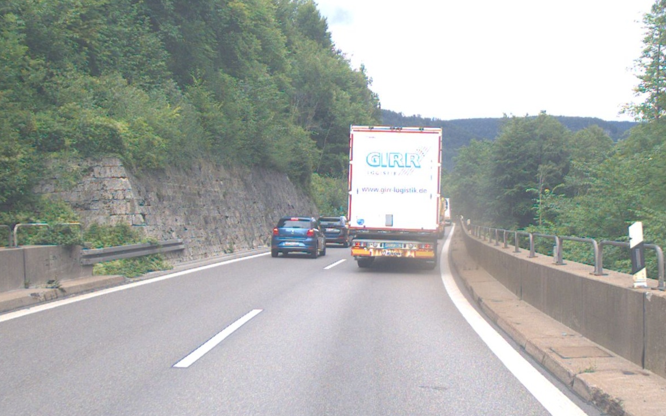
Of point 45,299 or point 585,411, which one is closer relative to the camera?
point 585,411

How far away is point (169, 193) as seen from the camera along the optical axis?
30388 millimetres

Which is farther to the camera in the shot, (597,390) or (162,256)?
(162,256)

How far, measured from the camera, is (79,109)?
2669cm

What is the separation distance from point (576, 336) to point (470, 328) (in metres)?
2.38

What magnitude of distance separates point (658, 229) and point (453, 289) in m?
11.3

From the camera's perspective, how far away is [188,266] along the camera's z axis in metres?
27.6

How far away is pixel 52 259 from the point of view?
18.1m

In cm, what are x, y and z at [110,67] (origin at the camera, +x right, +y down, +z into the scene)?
(-774, -465, 3230)

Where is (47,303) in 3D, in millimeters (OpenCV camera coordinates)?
(-4901, 1571, 15913)

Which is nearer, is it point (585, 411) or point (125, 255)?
point (585, 411)

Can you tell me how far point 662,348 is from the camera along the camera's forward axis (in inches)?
323

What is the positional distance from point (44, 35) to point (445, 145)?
1243 cm

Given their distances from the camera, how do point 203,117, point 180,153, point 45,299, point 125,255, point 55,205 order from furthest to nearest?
point 203,117 > point 180,153 > point 55,205 > point 125,255 > point 45,299

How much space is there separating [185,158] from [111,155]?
23.1 ft

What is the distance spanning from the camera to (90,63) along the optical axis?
104 ft

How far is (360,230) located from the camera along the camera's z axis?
2490 centimetres

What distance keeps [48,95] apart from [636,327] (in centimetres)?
2325

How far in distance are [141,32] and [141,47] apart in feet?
2.29

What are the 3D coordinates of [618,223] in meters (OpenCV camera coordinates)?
(11.73, 0.63, 37.55)

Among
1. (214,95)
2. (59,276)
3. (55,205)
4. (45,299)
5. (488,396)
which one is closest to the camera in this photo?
(488,396)

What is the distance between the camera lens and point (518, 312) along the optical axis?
557 inches

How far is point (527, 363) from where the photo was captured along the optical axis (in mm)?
10172
